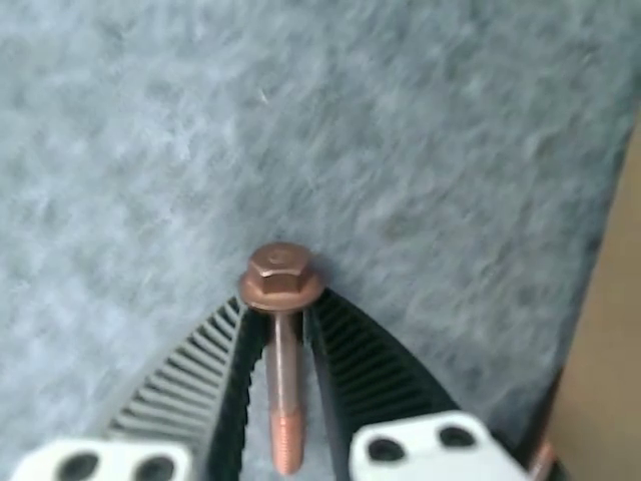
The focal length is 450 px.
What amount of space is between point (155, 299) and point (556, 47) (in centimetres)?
11.8

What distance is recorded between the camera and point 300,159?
0.371 ft

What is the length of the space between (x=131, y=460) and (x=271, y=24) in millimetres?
89

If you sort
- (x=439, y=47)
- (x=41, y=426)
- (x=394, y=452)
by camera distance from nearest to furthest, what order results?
(x=394, y=452) → (x=439, y=47) → (x=41, y=426)

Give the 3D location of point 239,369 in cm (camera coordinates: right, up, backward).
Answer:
(-1.5, -2.8, -9.6)

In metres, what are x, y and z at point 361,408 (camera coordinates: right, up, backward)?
(0.009, -0.032, -0.085)

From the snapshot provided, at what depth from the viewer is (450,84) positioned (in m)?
0.106

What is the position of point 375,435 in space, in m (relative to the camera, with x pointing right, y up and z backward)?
(0.010, -0.032, -0.074)

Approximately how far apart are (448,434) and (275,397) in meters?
0.059

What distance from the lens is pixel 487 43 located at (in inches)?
4.06

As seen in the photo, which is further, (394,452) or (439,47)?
(439,47)

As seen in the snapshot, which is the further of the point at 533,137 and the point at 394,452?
the point at 533,137

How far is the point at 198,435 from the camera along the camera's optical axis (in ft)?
0.256

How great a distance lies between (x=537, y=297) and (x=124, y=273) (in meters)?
0.114

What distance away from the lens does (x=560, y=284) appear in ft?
0.414

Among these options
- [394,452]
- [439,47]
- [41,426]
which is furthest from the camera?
[41,426]

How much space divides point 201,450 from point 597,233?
11.0cm

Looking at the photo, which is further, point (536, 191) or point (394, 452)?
point (536, 191)

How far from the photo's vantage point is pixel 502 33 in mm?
102

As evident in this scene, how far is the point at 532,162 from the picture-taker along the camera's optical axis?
11.3 cm

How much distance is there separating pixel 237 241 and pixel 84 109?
0.156 ft

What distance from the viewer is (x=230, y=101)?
10.7 centimetres

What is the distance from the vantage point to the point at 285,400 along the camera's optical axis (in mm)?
125
